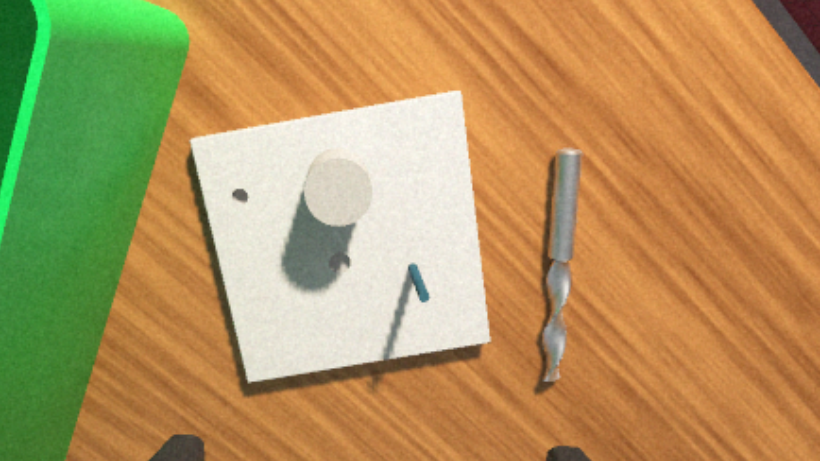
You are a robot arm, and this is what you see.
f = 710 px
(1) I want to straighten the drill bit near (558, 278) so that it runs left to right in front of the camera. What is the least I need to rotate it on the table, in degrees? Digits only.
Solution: 90
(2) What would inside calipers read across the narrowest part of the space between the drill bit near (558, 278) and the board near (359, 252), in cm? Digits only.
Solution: 3
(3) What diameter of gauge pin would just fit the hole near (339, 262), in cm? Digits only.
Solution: 1
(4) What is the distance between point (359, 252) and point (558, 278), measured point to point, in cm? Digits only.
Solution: 9
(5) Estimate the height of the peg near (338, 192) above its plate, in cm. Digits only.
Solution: 3
